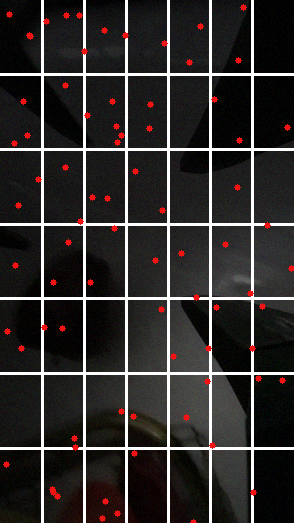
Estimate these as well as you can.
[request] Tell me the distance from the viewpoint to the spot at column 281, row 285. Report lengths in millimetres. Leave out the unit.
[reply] 173
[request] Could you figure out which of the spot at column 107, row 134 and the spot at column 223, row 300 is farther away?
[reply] spot at column 107, row 134
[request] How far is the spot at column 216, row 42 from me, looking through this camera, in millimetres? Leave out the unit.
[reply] 276
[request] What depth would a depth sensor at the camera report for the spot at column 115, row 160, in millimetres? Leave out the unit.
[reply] 271
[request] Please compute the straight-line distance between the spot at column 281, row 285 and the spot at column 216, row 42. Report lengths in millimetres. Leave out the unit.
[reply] 266
